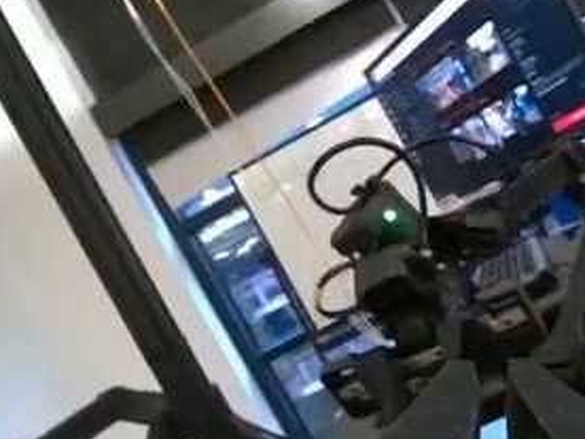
**Question:** How far into the scene is point (77, 22), counting from the camera?
**Answer:** 12.4 feet

**Question:** How far away from the viewer does point (552, 117) sit?
**Answer:** 3.4 feet

**Question:** Give me the range from the camera to point (13, 174).
**Answer:** 11.5 feet

**Question:** Estimate depth: point (191, 211).
**Answer:** 12.3 feet

